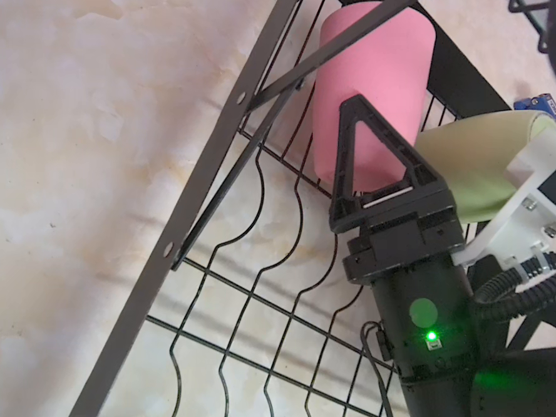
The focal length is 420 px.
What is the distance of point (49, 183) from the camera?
248 mm

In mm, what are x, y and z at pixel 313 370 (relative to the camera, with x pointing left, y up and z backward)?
(-27, -114, -318)

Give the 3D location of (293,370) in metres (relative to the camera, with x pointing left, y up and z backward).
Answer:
(-0.011, -0.111, -0.309)

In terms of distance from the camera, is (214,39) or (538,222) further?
(214,39)

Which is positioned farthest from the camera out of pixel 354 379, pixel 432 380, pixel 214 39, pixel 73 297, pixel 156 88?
pixel 354 379

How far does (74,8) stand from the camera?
0.265 meters

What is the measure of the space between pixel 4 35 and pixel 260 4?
0.594 ft

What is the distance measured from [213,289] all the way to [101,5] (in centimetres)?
18.8

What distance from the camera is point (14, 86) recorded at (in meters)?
0.244

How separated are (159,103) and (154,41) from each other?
0.133 feet

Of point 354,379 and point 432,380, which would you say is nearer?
point 432,380

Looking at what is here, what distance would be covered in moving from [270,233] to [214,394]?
0.109 metres

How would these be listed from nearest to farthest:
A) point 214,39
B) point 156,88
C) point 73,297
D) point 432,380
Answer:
point 432,380
point 73,297
point 156,88
point 214,39

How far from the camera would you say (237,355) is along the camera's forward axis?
289 mm

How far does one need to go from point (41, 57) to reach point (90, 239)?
105 millimetres

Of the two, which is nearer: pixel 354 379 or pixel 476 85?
pixel 354 379

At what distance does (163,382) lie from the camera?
0.266 metres

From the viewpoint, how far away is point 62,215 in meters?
0.250

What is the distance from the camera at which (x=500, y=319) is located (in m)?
0.211

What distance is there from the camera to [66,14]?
0.861 feet

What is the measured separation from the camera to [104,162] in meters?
0.264

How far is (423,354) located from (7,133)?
25.7 centimetres

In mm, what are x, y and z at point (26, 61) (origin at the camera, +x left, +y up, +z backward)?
(146, 80, -249)
